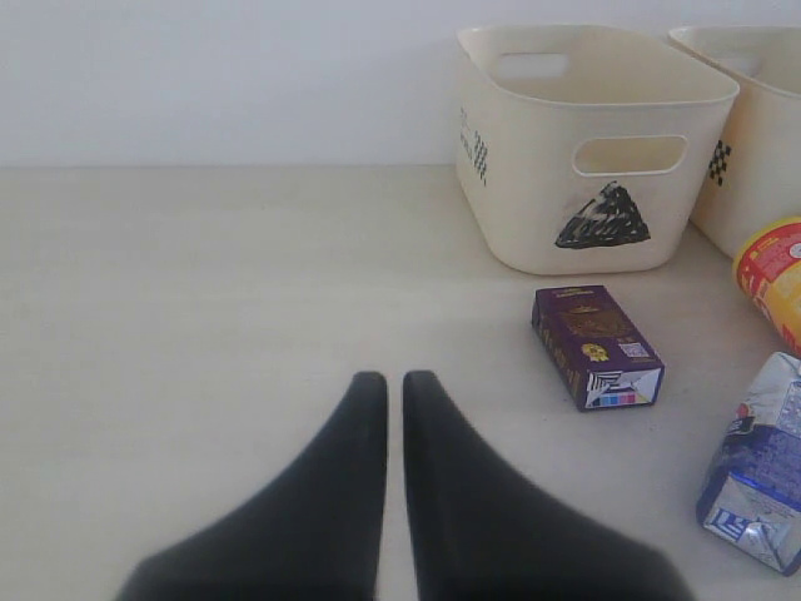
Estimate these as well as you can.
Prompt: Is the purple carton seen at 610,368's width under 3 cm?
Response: No.

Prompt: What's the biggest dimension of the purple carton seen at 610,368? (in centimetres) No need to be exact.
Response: 9

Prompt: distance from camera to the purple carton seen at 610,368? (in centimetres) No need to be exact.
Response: 35

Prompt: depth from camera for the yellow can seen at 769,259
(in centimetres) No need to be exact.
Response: 43

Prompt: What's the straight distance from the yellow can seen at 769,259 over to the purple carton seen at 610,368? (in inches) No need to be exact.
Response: 7

